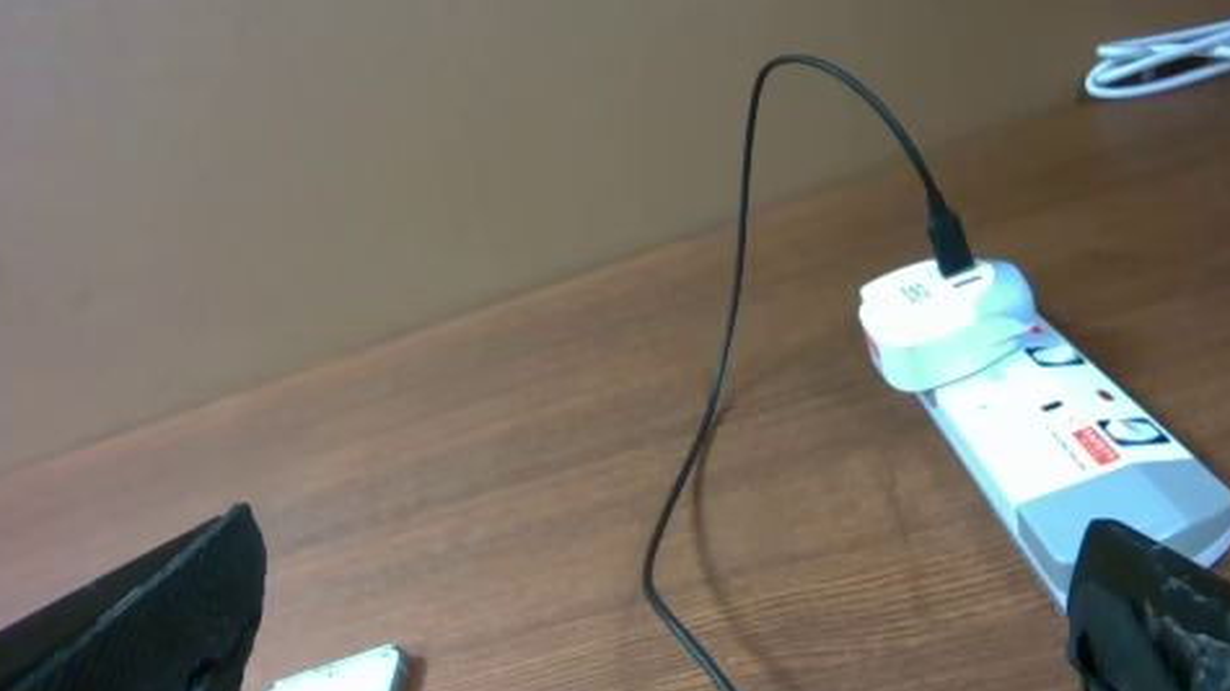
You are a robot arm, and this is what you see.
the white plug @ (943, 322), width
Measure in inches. The true width of the white plug @ (943, 322) is 2.7 inches.
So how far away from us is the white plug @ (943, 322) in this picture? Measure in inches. Along the camera's viewing axis, the white plug @ (943, 322) is 13.3 inches out.
